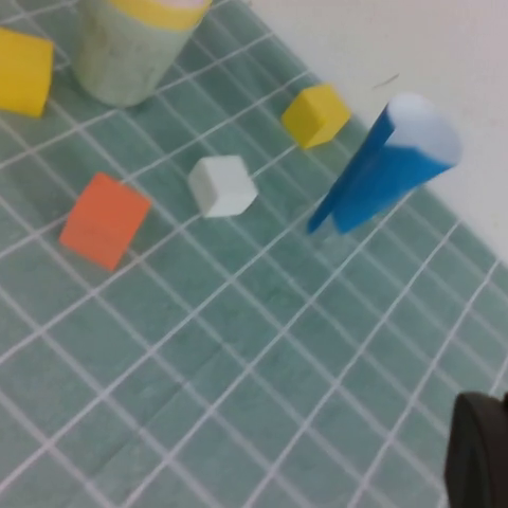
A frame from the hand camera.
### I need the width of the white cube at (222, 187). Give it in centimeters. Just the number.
4.1

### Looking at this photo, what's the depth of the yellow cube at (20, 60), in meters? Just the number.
0.395

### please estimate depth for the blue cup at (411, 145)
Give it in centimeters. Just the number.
38.2

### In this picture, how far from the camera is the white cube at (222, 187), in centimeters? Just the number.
43.6

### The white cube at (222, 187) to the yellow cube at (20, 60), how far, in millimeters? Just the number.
149

